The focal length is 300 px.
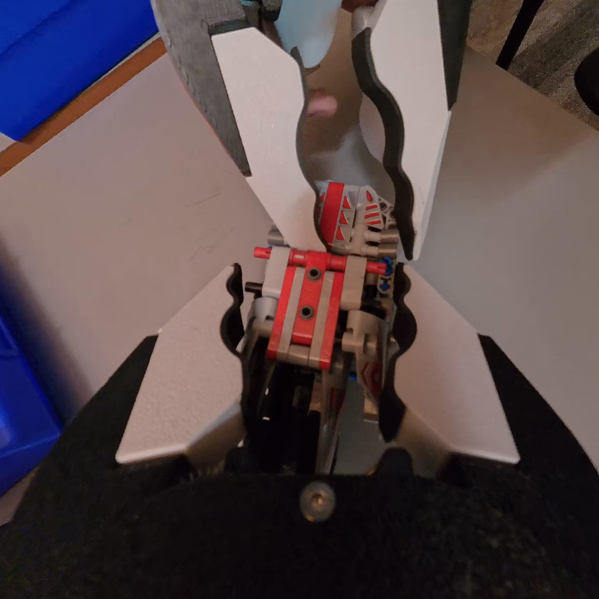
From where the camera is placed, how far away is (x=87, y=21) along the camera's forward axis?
25.6 cm

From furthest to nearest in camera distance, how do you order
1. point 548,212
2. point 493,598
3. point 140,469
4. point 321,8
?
point 548,212, point 321,8, point 140,469, point 493,598

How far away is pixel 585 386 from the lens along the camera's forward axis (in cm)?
16.9

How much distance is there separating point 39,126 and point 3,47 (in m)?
0.064

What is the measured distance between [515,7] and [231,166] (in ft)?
5.292

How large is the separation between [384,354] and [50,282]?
0.267 m

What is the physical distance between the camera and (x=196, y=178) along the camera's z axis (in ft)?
0.819

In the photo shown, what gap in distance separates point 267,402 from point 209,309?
0.146 ft

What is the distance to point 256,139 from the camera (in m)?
0.106

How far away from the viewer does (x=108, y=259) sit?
0.245 metres

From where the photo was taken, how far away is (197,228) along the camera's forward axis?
0.239 metres

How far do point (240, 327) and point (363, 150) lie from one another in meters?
0.191

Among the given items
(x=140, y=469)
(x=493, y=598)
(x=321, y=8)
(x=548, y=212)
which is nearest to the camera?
(x=493, y=598)

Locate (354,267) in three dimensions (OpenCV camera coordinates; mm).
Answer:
(23, -13, 120)

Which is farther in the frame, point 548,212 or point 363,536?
point 548,212

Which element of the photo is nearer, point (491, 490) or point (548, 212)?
point (491, 490)

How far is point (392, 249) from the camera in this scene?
136 millimetres

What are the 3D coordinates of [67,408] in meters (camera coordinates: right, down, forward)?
(-0.162, 0.076, 0.222)

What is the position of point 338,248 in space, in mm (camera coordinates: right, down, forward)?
(19, -25, 140)

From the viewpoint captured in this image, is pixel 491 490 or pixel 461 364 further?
pixel 461 364

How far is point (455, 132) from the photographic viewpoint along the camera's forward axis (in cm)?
22.1

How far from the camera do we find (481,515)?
4.7cm

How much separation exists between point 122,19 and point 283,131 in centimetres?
29.0
